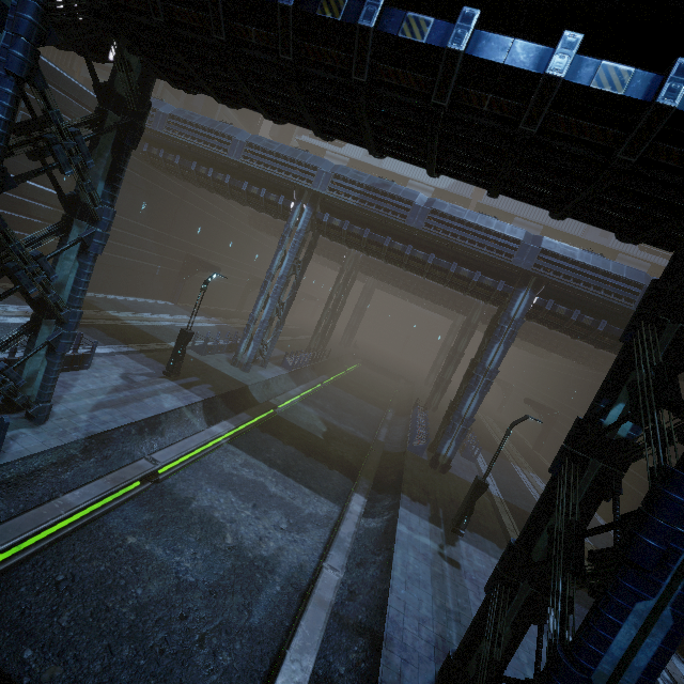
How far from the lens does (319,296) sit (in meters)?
72.6

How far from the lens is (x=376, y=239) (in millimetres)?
19953

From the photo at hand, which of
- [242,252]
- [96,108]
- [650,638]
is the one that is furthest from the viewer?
[242,252]

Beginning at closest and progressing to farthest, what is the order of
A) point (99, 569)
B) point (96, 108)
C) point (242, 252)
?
point (99, 569) < point (96, 108) < point (242, 252)

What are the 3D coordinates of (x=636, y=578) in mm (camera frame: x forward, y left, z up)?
(4426, -3810, -3063)

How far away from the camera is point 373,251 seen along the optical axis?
20.7 metres

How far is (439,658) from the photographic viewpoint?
27.1 feet

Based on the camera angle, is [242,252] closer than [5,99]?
No

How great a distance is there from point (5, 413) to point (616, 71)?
15501mm

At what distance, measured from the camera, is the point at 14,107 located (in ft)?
22.1

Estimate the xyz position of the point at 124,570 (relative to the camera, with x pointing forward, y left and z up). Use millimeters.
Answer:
(8273, 5261, -5520)

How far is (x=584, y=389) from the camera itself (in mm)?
34344

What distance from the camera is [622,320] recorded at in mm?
17141

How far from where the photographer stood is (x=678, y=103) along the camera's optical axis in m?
4.07

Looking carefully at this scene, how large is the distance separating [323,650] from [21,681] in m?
5.86

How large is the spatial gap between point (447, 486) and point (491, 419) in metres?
30.2

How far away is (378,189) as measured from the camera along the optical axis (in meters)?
19.2

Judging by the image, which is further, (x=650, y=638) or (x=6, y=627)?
(x=6, y=627)

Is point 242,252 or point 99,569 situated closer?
point 99,569

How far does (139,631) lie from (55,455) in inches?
210

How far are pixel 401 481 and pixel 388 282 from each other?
22.8 metres

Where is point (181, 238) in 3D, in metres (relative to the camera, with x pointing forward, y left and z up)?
(31.03, 14.59, 9.36)

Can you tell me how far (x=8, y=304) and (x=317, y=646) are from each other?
2075 cm
